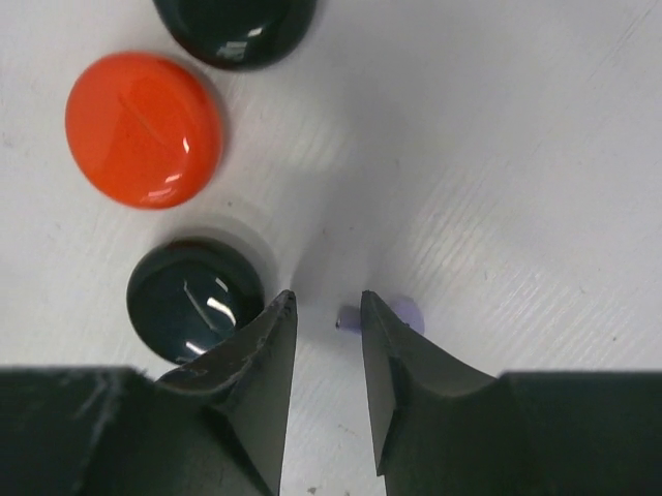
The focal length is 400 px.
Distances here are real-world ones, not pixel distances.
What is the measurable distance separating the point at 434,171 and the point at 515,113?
31mm

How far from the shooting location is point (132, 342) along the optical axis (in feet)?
0.538

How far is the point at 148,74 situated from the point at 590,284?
0.163 m

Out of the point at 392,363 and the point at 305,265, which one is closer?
the point at 392,363

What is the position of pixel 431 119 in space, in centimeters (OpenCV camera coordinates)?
(3.3, -4.4, 13.3)

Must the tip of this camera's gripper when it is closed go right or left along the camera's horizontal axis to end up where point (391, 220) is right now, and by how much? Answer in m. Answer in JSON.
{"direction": "right", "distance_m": 0.022}

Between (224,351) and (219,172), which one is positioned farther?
(219,172)

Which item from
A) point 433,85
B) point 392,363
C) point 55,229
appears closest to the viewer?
point 392,363

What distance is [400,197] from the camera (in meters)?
0.141

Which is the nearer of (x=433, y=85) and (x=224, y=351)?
(x=224, y=351)

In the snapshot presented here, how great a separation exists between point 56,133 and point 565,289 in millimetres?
192

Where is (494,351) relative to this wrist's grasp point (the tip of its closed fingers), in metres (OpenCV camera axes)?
(0.064, 0.021, 0.005)

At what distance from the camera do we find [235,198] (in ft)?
0.476

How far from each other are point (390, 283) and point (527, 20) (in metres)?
0.096

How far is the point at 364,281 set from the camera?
5.90 inches

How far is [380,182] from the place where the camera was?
0.140 meters

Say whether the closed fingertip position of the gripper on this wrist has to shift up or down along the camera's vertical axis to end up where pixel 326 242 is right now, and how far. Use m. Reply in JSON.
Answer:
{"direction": "up", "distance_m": 0.021}

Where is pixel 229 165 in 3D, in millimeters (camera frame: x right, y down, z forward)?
(-36, -30, 142)

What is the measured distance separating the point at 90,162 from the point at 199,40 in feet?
0.167

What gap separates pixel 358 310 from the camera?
153 millimetres

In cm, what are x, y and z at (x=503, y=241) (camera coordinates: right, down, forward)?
(6.0, -0.3, 14.2)

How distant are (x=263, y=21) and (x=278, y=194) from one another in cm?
5.4

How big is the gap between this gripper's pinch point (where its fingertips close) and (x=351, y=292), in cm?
0.9

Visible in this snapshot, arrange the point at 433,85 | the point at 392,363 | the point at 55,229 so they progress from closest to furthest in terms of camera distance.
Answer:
the point at 392,363
the point at 433,85
the point at 55,229

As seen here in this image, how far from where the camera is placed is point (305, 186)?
0.142m

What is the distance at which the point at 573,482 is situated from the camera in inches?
1.15

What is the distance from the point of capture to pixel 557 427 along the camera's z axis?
3.2 centimetres
